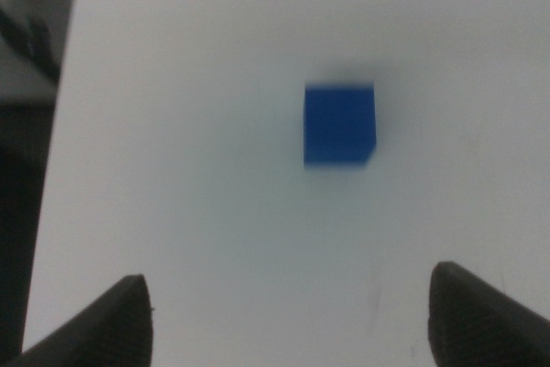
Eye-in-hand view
Q1. How far are you from the blue cube? Measure from the fingertips. (in centimeters) Use a full sentence.
A1. From the fingertips, the distance to the blue cube comes to 20.1 centimetres.

